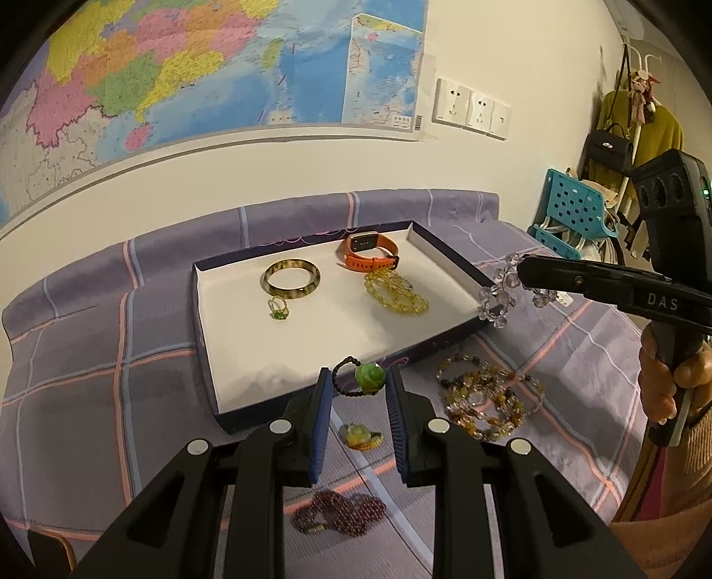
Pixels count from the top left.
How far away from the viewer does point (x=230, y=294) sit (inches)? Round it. about 11 inches
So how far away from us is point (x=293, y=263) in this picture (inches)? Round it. about 12 inches
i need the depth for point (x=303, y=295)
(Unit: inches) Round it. about 11 inches
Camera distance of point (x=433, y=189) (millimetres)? about 489 millimetres
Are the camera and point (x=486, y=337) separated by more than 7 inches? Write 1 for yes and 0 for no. 1
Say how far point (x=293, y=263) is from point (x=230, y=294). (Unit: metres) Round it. about 0.08 metres
